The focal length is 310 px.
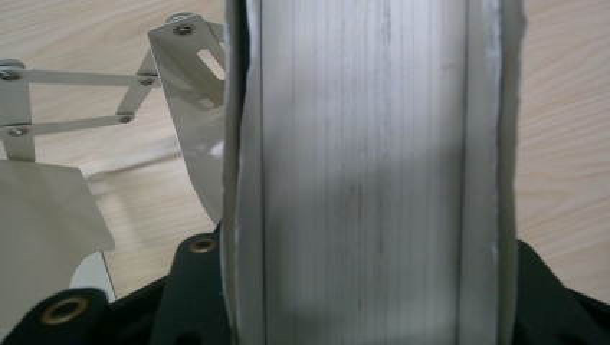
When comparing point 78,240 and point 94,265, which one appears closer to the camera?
point 78,240

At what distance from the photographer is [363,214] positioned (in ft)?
0.196

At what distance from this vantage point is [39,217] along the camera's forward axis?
19.9 centimetres

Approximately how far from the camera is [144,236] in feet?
0.920

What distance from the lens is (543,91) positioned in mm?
293

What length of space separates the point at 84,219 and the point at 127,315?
21.7 cm

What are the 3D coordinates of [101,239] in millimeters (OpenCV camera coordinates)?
(-161, 53, 245)

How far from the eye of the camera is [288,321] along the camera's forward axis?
0.063 m

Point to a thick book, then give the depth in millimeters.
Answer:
[367,178], 59 millimeters

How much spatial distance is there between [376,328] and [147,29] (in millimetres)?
324

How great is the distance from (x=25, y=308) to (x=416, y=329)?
201mm

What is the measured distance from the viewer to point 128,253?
0.279 m

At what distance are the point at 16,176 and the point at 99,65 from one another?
0.440ft

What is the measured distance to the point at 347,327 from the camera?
0.062 m

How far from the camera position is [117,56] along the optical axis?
11.33 inches

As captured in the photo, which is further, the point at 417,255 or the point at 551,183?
the point at 551,183

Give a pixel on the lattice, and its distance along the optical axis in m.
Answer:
(79, 101), 0.285 m

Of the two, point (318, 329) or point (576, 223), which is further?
point (576, 223)

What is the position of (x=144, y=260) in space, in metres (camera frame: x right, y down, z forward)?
(-0.145, 0.079, 0.279)
